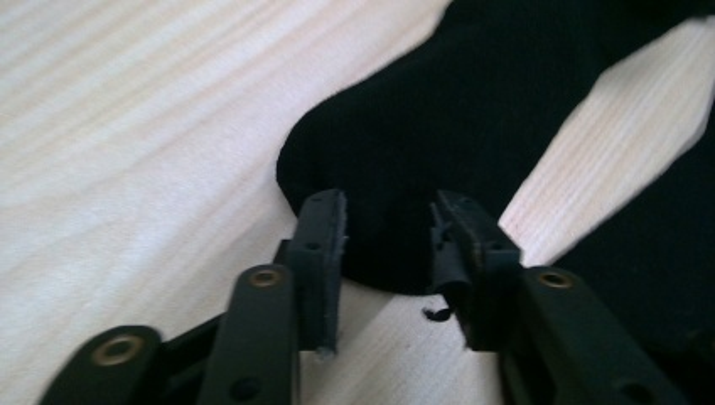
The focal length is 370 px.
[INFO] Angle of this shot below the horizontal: 71°
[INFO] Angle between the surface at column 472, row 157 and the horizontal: 6°
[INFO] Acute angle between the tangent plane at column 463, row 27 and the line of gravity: 66°
